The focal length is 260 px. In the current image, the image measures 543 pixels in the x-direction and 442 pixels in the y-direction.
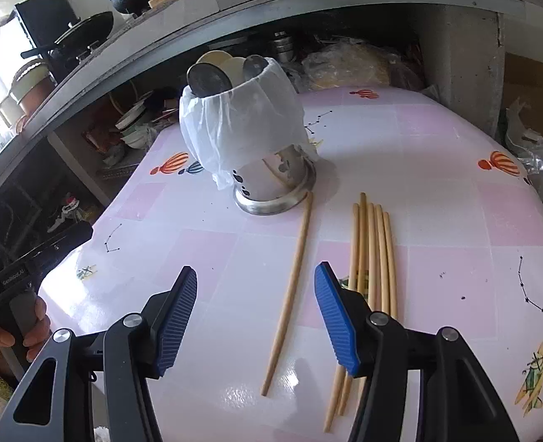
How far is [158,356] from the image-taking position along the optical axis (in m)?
0.065

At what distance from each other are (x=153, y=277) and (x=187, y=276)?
0.805 ft

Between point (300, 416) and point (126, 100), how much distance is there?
1.397 metres

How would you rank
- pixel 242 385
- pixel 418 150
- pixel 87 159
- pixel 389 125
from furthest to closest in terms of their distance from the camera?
pixel 87 159 → pixel 389 125 → pixel 418 150 → pixel 242 385

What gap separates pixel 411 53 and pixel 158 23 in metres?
0.668

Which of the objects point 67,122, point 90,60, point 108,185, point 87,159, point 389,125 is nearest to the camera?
point 389,125

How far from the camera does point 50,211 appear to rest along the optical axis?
43.18 inches

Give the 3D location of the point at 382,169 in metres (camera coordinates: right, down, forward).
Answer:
(0.149, -0.066, 0.314)

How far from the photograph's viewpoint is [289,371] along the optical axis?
0.655 feet

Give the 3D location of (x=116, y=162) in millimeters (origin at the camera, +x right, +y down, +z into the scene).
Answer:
(-637, -237, 903)

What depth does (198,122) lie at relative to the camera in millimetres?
233

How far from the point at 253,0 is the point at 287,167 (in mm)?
278

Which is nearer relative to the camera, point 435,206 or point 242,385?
point 242,385

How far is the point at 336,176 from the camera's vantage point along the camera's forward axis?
33.2cm

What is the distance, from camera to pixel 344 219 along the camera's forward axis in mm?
287

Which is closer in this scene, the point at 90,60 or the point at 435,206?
the point at 435,206

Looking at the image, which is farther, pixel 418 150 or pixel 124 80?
pixel 124 80

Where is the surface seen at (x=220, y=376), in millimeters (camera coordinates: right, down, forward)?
(-46, 149, 211)

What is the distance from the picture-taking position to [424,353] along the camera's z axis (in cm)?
6.3

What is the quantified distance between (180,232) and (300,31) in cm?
76.6

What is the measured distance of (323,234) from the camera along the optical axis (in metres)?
0.283

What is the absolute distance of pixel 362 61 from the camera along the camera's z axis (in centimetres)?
45.0

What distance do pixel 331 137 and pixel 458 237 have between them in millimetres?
248
